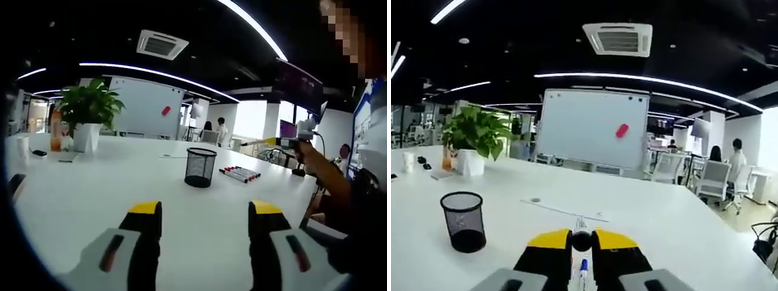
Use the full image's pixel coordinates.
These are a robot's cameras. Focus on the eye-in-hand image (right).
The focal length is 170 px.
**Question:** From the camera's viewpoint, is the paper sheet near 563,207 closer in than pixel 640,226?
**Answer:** no

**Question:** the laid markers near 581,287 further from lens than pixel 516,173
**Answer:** no

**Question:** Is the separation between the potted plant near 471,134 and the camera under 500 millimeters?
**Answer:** no

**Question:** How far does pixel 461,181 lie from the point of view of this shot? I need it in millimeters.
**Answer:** 572 millimeters

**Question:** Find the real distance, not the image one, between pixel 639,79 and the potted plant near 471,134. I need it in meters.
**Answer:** 4.119 meters

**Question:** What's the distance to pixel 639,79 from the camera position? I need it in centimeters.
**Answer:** 389.7 centimeters

